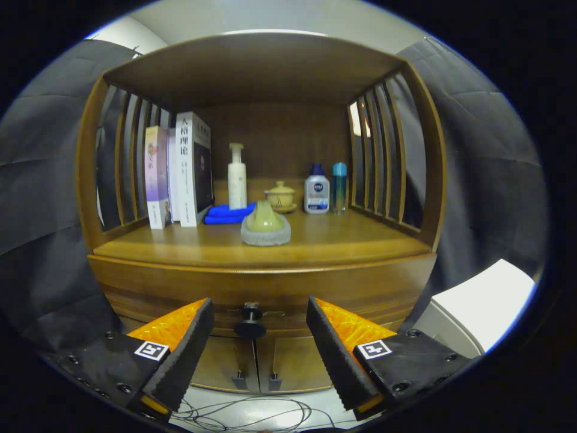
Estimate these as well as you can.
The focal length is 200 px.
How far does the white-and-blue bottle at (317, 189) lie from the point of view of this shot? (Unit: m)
The distance between the lens and the white-and-blue bottle at (317, 189) is 0.467 m.
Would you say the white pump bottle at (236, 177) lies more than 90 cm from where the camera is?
no
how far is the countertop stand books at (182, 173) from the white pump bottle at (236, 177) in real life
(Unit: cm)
The real-world distance between the white pump bottle at (236, 177) and the countertop stand books at (182, 173) is approximately 12.9 cm.
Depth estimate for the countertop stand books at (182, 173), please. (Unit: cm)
From the viewpoint of this photo, the countertop stand books at (182, 173) is 32.9 cm away.
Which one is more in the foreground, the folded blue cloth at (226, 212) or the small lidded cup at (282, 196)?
In this photo, of the folded blue cloth at (226, 212) and the small lidded cup at (282, 196), the one closer to the camera is the folded blue cloth.
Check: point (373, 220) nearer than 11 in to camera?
no
